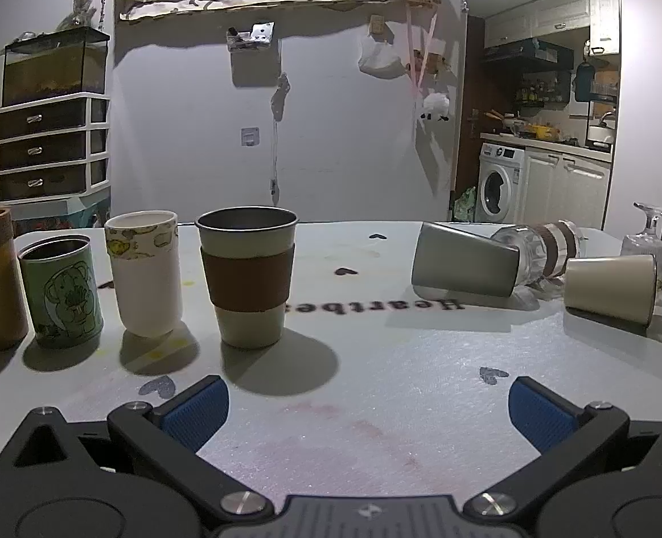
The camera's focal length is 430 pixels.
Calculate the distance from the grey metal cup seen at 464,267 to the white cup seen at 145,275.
31.3 centimeters.

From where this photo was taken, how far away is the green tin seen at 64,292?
30.2 centimeters.

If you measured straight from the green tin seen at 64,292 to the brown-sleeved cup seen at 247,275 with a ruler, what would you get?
16.3 centimeters.

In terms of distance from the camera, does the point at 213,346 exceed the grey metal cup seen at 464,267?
No.

